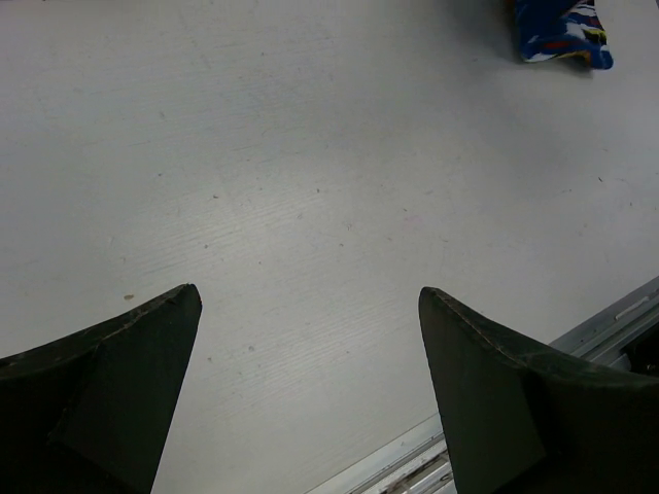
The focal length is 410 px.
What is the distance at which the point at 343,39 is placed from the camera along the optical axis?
0.411 metres

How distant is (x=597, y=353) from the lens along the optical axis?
0.481 metres

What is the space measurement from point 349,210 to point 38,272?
25.4 centimetres

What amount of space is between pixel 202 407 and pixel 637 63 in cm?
74.5

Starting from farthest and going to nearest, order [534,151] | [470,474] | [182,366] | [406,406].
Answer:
[534,151] → [406,406] → [182,366] → [470,474]

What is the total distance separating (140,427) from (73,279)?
9.23 inches

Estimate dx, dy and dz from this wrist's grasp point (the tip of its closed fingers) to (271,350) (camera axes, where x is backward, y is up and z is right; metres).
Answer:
(-0.189, -0.070, -0.036)

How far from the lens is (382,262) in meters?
0.388

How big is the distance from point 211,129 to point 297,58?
0.376 feet

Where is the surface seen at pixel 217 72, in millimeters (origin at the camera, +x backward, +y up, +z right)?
(-357, 154, -91)

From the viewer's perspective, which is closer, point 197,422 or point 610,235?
point 197,422

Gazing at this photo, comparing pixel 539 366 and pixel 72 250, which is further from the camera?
pixel 72 250

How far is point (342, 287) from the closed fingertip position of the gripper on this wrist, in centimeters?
22.2

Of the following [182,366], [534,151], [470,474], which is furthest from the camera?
[534,151]

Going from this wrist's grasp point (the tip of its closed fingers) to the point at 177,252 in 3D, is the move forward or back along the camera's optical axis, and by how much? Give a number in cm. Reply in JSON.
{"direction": "forward", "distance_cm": 17.4}

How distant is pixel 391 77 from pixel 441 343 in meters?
0.369

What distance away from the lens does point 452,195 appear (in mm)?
430

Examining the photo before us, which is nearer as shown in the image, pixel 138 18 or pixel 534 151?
pixel 138 18

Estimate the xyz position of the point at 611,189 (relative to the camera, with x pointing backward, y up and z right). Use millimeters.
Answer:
(-529, 75, 384)

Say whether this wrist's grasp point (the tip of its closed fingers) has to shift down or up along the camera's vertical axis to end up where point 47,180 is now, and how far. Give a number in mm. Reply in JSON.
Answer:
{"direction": "up", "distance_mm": 66}

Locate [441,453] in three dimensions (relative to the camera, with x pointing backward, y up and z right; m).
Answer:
(-0.389, -0.201, 0.117)

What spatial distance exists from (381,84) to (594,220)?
0.327 m

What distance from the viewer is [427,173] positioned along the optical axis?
0.422 meters

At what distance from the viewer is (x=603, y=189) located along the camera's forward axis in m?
0.524

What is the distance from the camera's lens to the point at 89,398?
8.2 centimetres

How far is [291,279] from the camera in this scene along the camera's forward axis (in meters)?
0.353

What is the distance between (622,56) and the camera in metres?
0.585
